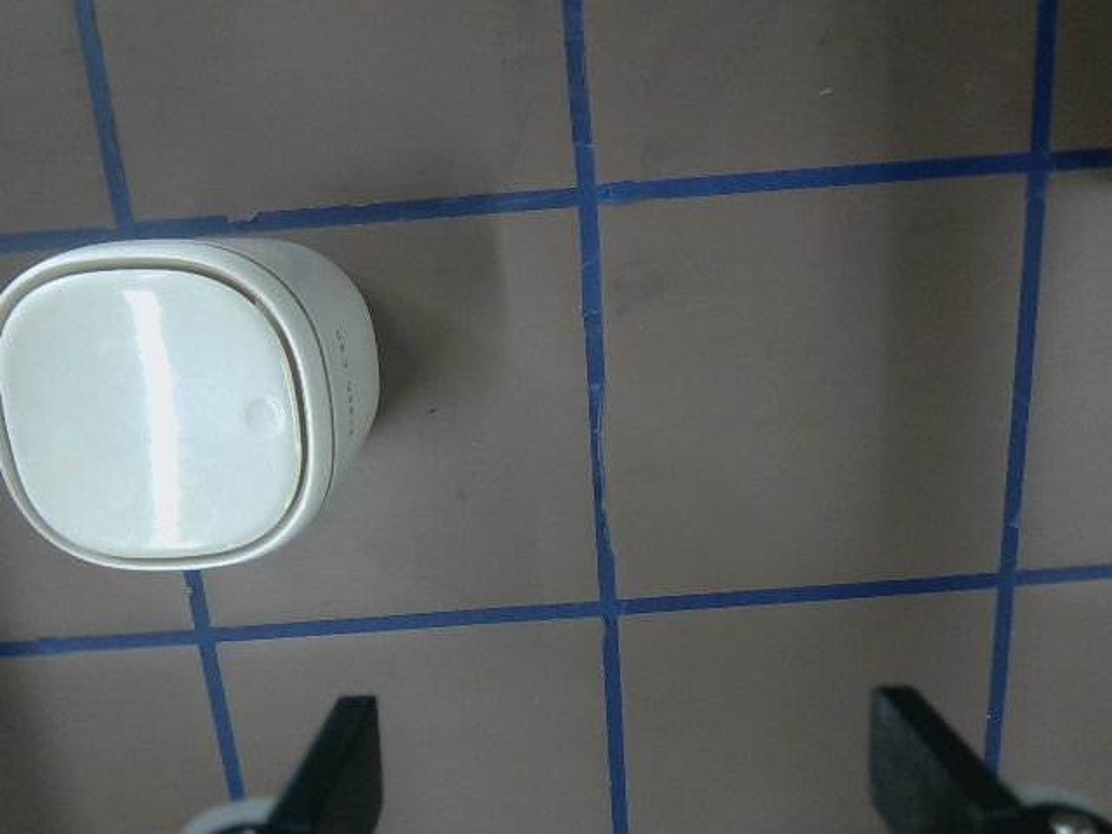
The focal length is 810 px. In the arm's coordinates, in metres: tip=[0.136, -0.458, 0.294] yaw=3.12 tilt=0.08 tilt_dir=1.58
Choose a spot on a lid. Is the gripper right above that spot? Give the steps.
Lid: at (148, 395)
Where the gripper would land: (580, 422)
Gap right in the picture ≈ -0.163 m
Gap up in the picture ≈ 0.041 m
Picture right, in the arm's axes = (cos(yaw), sin(yaw)) = (cos(3.12), sin(3.12)) = (-1.000, 0.022)
Picture up, in the arm's axes = (-sin(yaw), cos(yaw)) = (-0.022, -1.000)
Move = gap right * picture right + gap up * picture up = -0.163 * (-1.000, 0.022) + 0.041 * (-0.022, -1.000) = (0.162, -0.045) m
New position = tip + move = (0.136, -0.458) + (0.162, -0.045) = (0.298, -0.503) m
Distance to move = sqrt(0.162^2 + (-0.045)^2) = 0.168 m
Lined up (within 0.02 m)? 0.168 >= 0.02, so no
